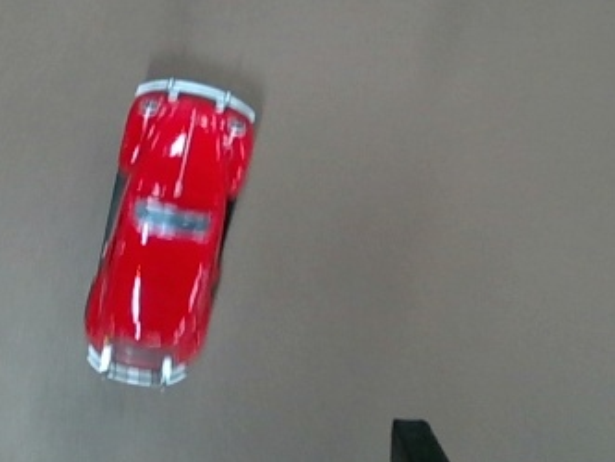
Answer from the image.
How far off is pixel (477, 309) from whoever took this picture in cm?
30.2

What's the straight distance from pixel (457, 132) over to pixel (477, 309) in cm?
7.5

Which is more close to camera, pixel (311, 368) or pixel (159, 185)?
pixel (159, 185)

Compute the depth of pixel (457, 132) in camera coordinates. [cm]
27.5

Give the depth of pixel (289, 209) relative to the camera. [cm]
27.6

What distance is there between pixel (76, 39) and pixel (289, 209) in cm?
10.1

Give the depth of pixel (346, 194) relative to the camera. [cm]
27.7

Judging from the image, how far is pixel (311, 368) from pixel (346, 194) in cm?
7.5

